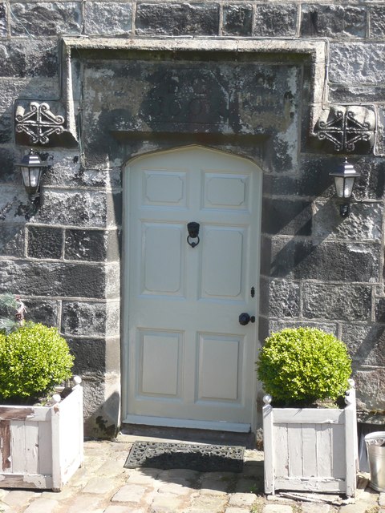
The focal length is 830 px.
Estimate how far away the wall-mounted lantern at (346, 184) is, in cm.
559.4
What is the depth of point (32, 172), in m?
5.910
